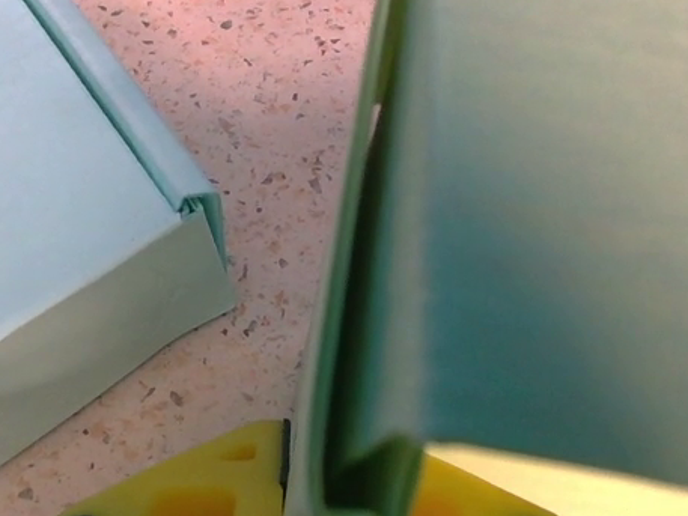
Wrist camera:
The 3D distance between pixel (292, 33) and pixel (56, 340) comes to 0.110 metres.
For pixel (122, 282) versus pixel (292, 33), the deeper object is pixel (292, 33).
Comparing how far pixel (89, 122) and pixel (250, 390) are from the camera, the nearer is pixel (89, 122).
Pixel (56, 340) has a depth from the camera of 0.096 metres.
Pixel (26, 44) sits 0.105 metres from the camera.
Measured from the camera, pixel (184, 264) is 0.106 metres away.
